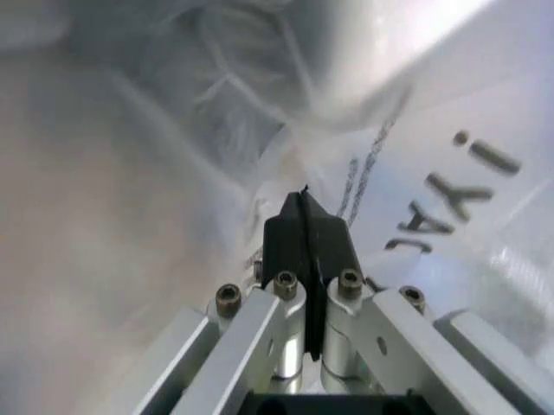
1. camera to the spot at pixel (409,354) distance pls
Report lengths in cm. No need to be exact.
6 cm
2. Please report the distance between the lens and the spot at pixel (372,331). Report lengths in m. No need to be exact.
0.08 m
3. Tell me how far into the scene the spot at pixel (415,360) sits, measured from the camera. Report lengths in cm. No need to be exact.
6 cm
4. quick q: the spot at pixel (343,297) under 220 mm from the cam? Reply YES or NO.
YES
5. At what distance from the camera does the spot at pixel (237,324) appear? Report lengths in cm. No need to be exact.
7 cm
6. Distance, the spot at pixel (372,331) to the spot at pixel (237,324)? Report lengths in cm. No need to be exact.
4 cm
